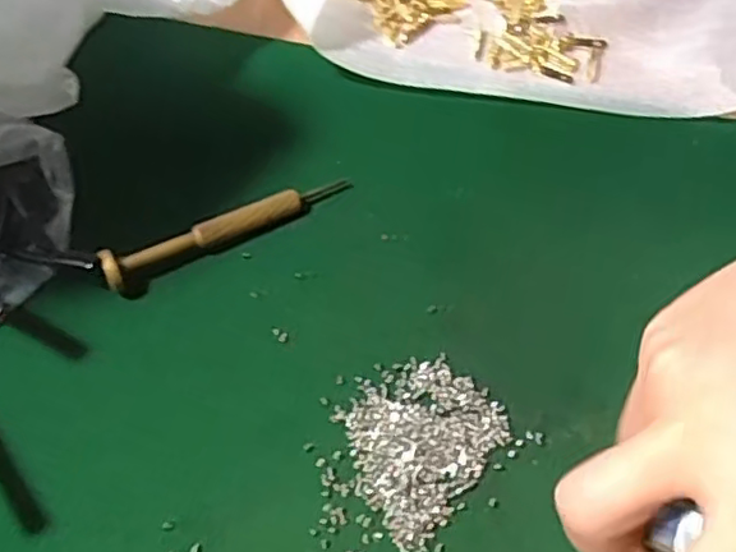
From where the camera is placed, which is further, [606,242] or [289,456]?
[606,242]

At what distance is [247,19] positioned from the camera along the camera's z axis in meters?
0.345

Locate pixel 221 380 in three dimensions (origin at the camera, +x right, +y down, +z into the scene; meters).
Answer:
(-0.049, 0.035, 0.253)

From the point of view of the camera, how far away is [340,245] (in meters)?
0.280

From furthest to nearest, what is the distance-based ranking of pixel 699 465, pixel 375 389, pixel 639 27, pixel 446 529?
1. pixel 639 27
2. pixel 375 389
3. pixel 446 529
4. pixel 699 465

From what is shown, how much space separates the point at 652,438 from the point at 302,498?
10.6 cm

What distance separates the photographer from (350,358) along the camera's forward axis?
0.256m

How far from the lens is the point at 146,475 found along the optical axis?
0.237 m

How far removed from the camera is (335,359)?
10.07 inches

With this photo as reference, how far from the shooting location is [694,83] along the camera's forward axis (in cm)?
31.7

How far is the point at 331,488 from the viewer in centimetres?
23.4

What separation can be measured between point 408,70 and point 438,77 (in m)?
0.014

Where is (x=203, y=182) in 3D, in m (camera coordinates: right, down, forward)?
(-0.066, -0.038, 0.301)

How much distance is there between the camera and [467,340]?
26.1cm

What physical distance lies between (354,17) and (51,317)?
7.16 inches

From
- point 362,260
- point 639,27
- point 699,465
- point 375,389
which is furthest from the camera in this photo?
point 639,27

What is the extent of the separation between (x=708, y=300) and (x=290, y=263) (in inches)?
5.57

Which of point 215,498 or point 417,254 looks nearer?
point 215,498

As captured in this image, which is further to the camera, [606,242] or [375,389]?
[606,242]

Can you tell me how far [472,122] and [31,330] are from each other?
18.6 cm

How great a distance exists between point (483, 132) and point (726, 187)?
0.325ft

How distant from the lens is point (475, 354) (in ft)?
0.846

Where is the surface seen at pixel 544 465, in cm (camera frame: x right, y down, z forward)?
(5.6, 6.0, 23.8)
